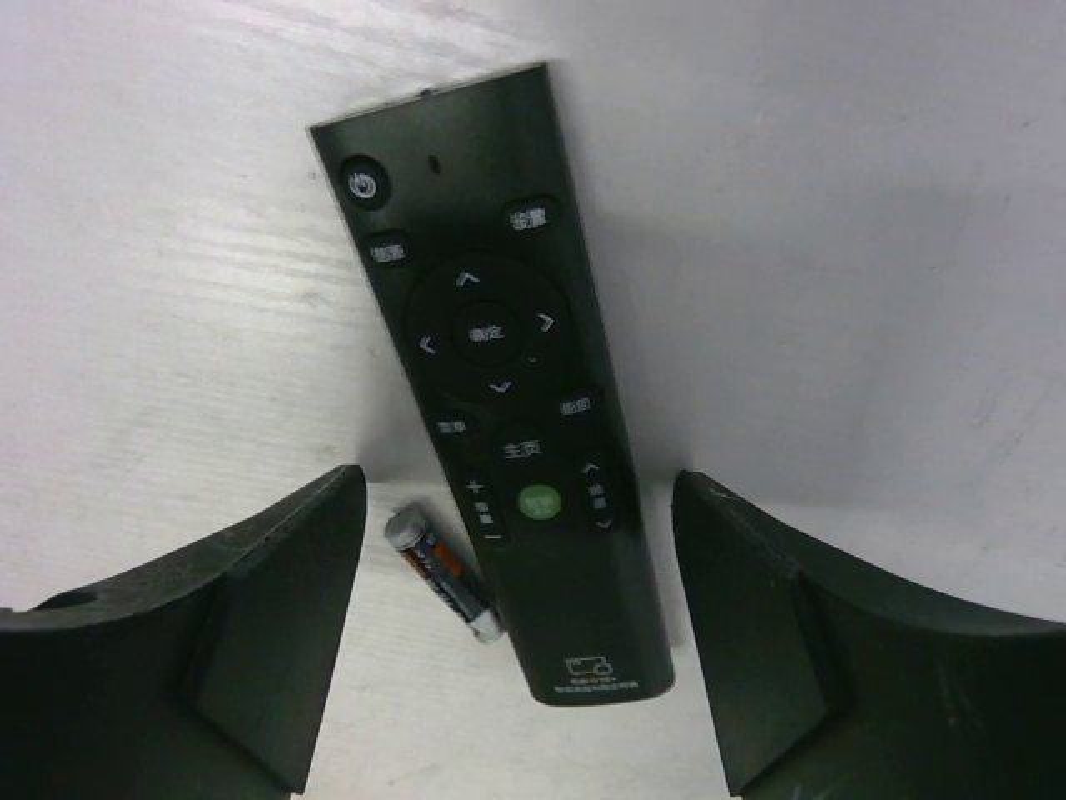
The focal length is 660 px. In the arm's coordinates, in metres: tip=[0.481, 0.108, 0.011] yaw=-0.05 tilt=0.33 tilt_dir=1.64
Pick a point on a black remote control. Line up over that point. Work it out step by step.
Black remote control: pixel (450, 182)
Going straight down, the gripper lands at: (516, 480)
Offset right in the picture ≈ -0.010 m
Offset up in the picture ≈ 0.069 m
Picture right, in the arm's axes = (cos(yaw), sin(yaw)) = (cos(-0.05), sin(-0.05)) = (0.999, -0.050)
Picture up, in the arm's axes = (-sin(yaw), cos(yaw)) = (0.050, 0.999)
Move = offset right * picture right + offset up * picture up = -0.010 * (0.999, -0.050) + 0.069 * (0.050, 0.999) = (-0.007, 0.069) m
New position = tip + move = (0.481, 0.108) + (-0.007, 0.069) = (0.474, 0.177) m
Distance to move = sqrt((-0.007)^2 + 0.069^2) = 0.069 m
Already lined up (within 0.02 m)? 0.069 >= 0.02, so no
